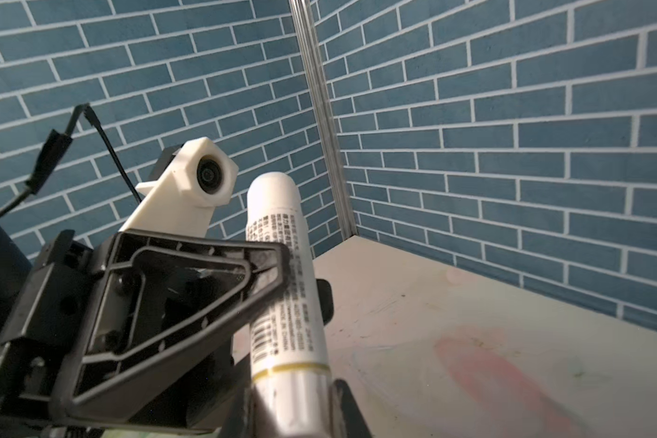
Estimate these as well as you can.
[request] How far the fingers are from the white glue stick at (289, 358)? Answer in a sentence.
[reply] The gap between the jaw tips and the white glue stick at (289, 358) is about 0.012 meters.
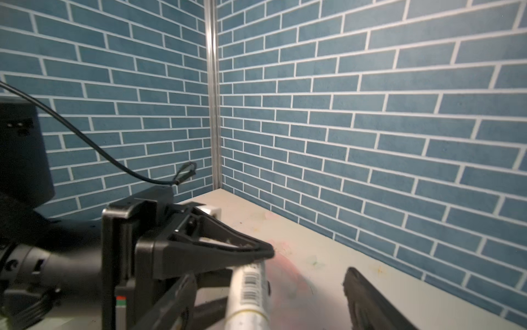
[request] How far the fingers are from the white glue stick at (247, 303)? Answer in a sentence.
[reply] The gap between the jaw tips and the white glue stick at (247, 303) is about 0.020 meters.
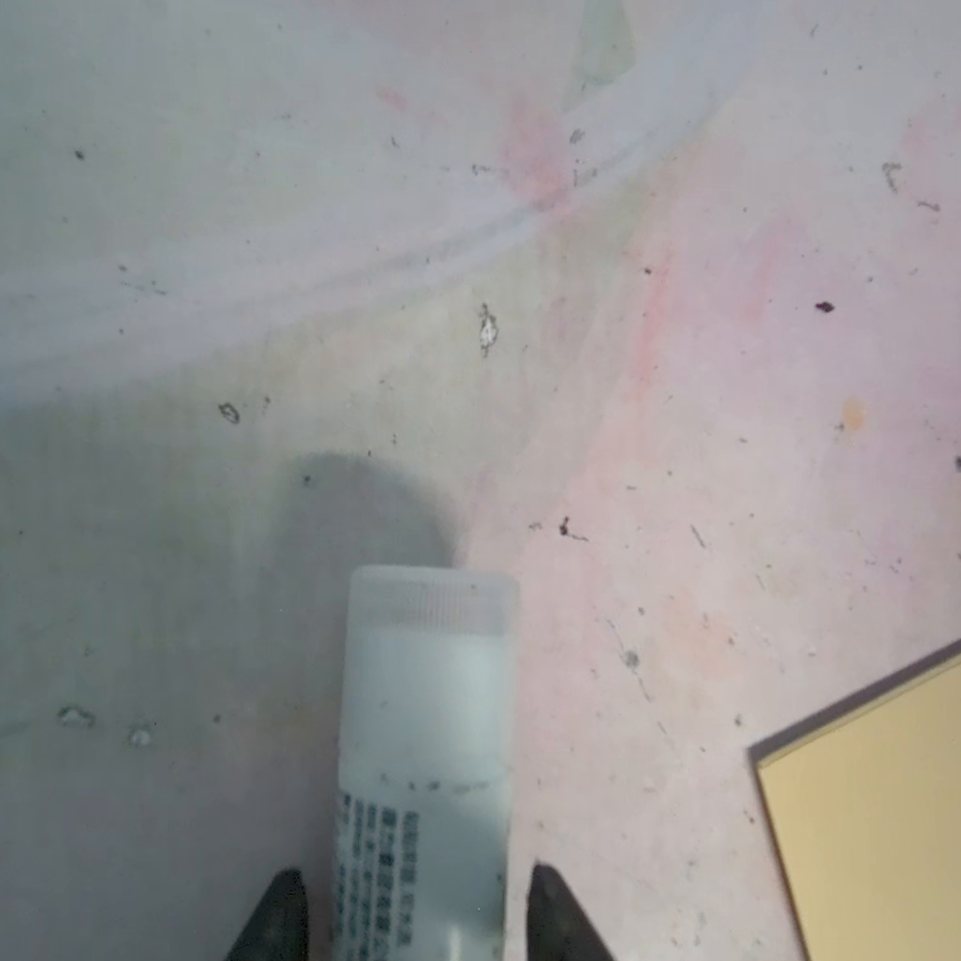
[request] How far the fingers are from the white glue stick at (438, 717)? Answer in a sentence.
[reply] The gap between the jaw tips and the white glue stick at (438, 717) is about 0.031 meters.
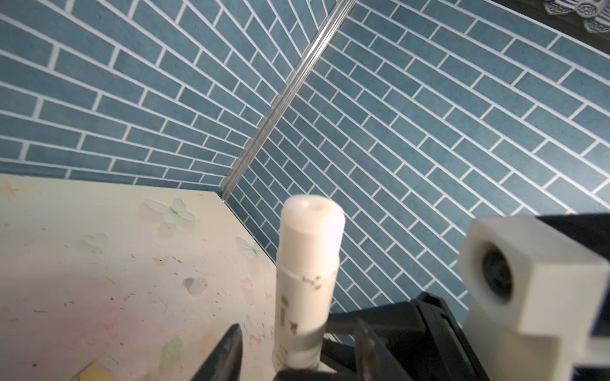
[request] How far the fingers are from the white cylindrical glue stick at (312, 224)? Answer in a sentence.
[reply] The gap between the jaw tips and the white cylindrical glue stick at (312, 224) is about 0.053 meters.
